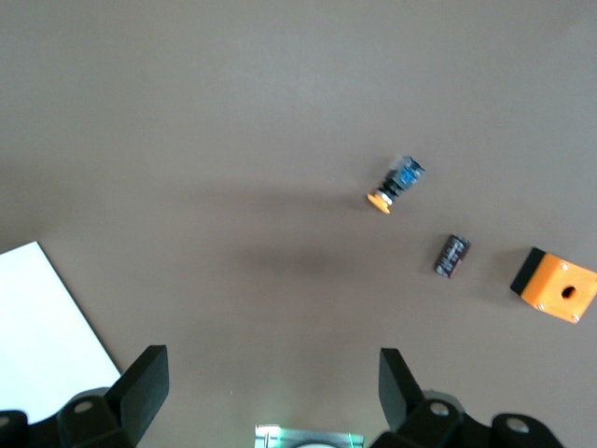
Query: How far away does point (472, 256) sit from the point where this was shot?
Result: 56.0 centimeters.
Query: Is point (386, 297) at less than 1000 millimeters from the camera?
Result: Yes.
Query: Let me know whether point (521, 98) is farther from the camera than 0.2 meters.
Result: Yes.
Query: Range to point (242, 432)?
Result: 65.4 centimeters.
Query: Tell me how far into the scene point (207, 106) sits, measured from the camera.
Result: 50.2 centimeters.
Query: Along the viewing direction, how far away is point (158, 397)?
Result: 13.8 centimeters.
